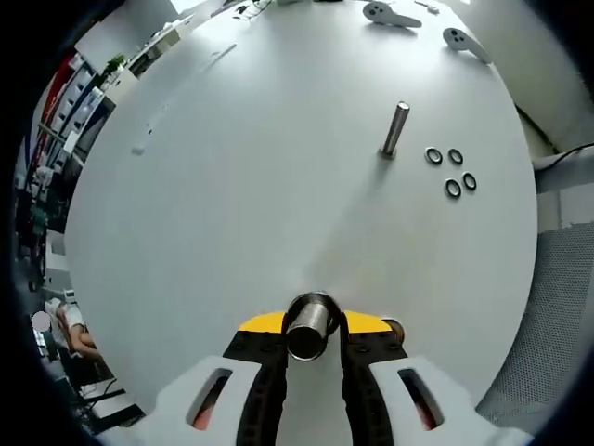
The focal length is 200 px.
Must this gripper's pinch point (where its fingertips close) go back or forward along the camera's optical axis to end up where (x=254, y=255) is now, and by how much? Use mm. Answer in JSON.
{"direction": "forward", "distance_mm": 24}

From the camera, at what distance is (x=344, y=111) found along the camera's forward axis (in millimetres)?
169

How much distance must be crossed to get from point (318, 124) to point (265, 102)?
0.07m

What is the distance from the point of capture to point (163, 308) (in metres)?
0.15

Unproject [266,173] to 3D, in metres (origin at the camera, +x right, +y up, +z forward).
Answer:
(-0.040, 0.046, 0.163)

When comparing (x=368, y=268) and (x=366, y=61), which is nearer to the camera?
(x=368, y=268)

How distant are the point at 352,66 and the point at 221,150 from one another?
19.4 cm

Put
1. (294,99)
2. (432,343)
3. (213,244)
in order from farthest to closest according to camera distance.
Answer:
(294,99) → (213,244) → (432,343)

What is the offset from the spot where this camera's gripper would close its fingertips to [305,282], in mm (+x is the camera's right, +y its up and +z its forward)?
(-2, 10, 15)

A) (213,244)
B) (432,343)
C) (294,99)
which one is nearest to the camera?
(432,343)

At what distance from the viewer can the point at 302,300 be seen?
11.9 cm

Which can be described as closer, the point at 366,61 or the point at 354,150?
the point at 354,150

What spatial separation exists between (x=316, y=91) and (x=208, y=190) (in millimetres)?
156

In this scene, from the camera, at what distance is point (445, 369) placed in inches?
4.22

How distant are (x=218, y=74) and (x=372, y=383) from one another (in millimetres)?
385

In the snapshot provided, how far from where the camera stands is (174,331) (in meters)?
0.14

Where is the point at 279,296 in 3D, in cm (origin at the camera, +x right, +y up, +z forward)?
(-2.4, -5.2, 14.0)

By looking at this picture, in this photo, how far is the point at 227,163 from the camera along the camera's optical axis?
0.564ft

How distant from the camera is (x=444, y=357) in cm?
11.1

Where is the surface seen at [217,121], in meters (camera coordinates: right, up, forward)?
(-0.112, 0.125, 0.189)

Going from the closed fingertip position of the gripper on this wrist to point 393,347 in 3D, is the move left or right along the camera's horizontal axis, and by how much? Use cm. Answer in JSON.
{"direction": "right", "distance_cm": 3.4}

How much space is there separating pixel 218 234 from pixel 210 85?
0.24 metres

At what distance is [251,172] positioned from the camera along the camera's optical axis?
0.542 ft

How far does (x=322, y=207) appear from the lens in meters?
0.15

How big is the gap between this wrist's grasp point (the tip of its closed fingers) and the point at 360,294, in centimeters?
3.8

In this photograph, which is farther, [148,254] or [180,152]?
[180,152]

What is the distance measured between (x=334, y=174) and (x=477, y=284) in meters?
0.16
